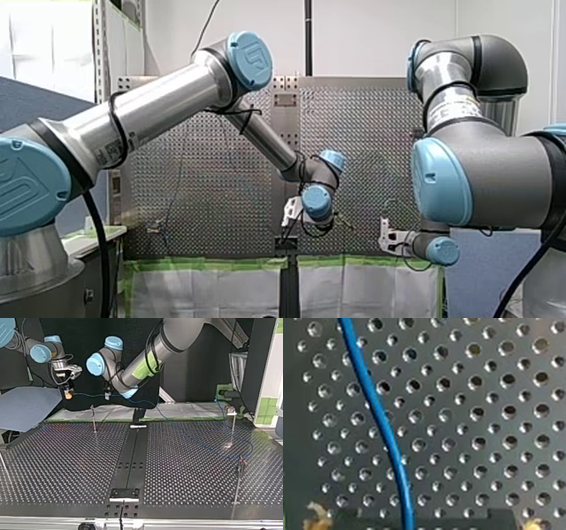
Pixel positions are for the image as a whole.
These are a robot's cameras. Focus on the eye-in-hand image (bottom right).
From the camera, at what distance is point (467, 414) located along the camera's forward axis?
36.5 centimetres

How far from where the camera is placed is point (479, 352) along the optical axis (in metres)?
0.356

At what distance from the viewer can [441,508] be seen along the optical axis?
38.9 centimetres

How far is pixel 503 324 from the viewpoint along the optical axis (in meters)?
0.344

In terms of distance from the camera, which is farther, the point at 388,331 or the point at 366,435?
the point at 366,435

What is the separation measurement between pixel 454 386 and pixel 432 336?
1.36 inches

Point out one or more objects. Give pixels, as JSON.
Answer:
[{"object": "thin blue cable", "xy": [366, 386]}]

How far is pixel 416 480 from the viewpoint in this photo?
38.4cm

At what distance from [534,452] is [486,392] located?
0.165 feet

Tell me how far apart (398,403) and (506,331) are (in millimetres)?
83

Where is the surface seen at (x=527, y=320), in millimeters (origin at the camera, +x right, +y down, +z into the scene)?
(61, -61, 341)

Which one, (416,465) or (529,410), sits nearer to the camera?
(529,410)

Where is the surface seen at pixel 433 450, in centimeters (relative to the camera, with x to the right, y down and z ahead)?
(0.6, 1.8, 37.6)

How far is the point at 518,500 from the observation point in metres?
0.379

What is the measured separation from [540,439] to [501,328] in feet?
0.249

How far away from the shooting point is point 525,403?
356 mm

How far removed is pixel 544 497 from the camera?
376 millimetres
